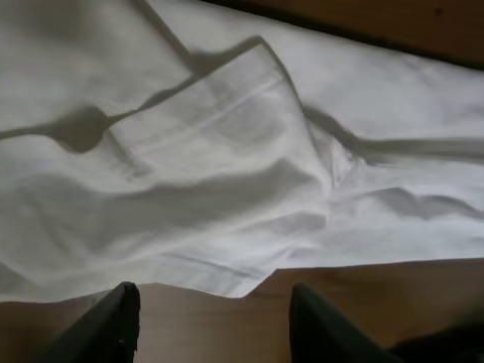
If you want to line up with the white fabric at (224, 190), is it a left or a right move? Answer in a sentence.
From the hand's current position, the white fabric at (224, 190) is to the right.
Advance the TCP 0.15 meters along its approach direction: would it remain short of the white fabric at (224, 190)? Answer yes or no.
no
